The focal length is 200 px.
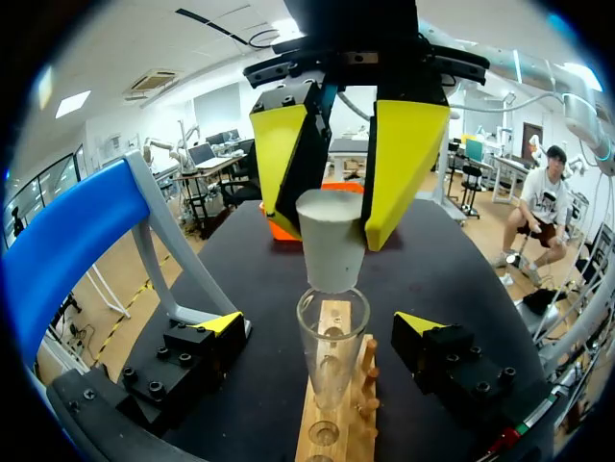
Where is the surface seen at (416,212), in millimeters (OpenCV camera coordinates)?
(296, -85, 556)

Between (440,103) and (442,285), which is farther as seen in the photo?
(442,285)

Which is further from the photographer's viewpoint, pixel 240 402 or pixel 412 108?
pixel 240 402

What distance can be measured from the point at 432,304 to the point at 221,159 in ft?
7.481

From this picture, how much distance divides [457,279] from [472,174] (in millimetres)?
2650

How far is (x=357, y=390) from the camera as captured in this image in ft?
0.584

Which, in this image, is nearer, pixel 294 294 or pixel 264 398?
pixel 264 398

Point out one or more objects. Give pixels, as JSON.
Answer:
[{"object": "stopper", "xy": [329, 250]}, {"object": "test tube", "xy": [333, 366]}]

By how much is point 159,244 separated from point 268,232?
7.877 ft

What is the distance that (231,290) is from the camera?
1.122ft

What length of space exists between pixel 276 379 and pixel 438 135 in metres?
0.276

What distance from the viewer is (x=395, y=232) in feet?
1.545

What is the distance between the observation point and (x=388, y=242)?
438 mm

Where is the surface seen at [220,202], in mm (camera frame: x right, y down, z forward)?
(-1230, -485, 2356)

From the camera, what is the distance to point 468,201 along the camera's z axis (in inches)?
90.07

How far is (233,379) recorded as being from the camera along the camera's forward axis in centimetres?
20.2

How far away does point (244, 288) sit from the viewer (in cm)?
34.5

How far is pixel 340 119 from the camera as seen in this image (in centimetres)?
432.2
